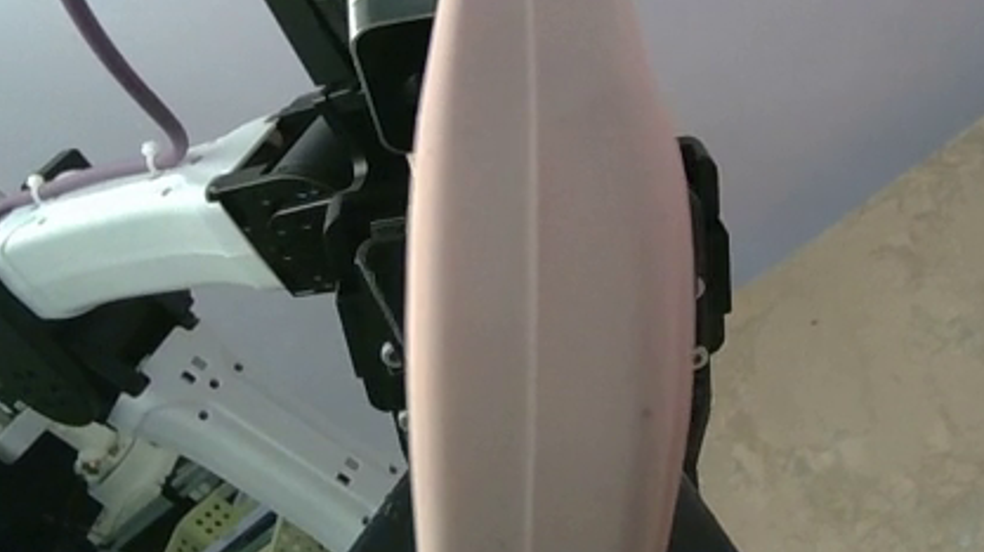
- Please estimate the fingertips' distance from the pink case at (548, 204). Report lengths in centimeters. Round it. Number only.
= 5
